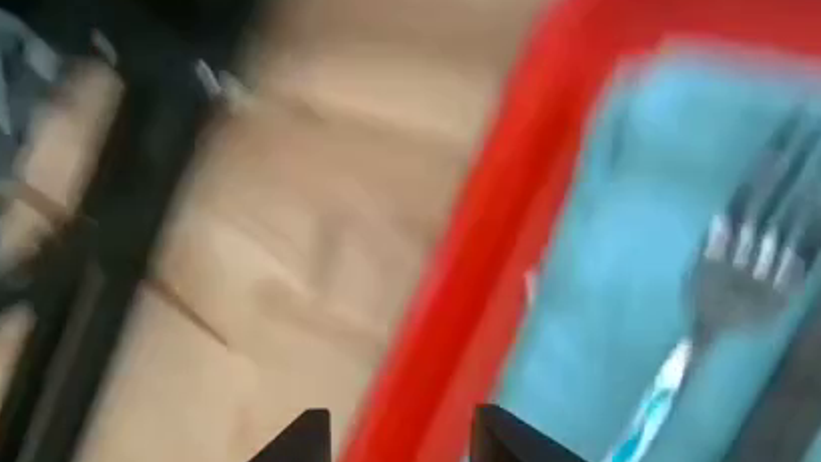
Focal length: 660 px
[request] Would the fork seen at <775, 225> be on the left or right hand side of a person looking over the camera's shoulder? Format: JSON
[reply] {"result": "right"}
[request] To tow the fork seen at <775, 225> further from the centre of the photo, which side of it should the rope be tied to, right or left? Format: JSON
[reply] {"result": "right"}
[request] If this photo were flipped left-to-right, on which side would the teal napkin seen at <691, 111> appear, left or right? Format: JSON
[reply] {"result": "left"}
